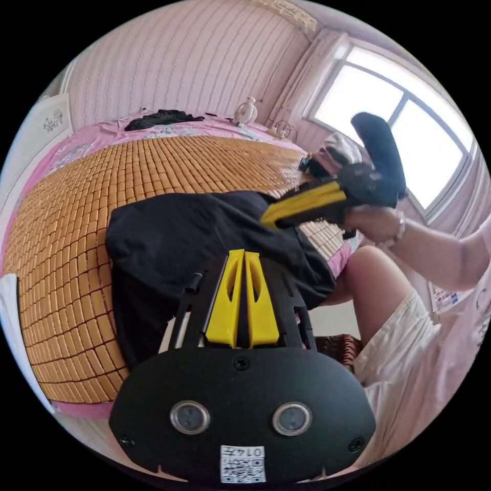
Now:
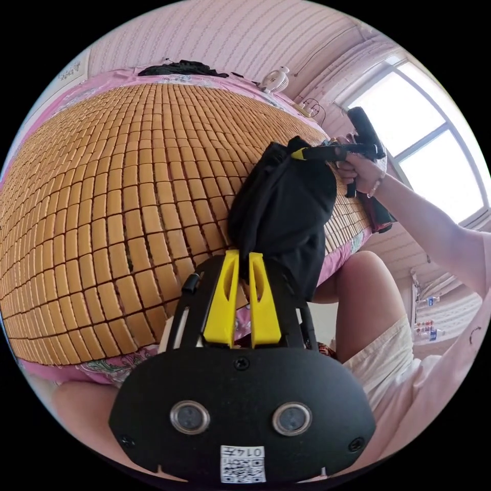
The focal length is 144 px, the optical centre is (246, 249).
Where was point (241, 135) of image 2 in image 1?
[234, 179]
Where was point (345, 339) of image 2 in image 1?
[365, 325]
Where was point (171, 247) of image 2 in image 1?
hidden
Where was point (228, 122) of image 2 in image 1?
[221, 169]
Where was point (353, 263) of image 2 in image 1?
[355, 260]
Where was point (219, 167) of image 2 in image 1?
hidden
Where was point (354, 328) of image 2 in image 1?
[370, 313]
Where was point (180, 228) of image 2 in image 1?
hidden
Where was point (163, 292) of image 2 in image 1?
hidden
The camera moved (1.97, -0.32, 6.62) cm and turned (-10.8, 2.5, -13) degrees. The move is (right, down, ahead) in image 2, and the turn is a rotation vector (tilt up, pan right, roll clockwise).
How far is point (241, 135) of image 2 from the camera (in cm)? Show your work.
Match in image 1: (234, 179)
Lens distortion: too large to triangulate
Depth ≈ 30.5 cm
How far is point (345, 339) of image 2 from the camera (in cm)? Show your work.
Match in image 1: (365, 325)
Lens distortion: too large to triangulate
Depth ≈ 24.4 cm
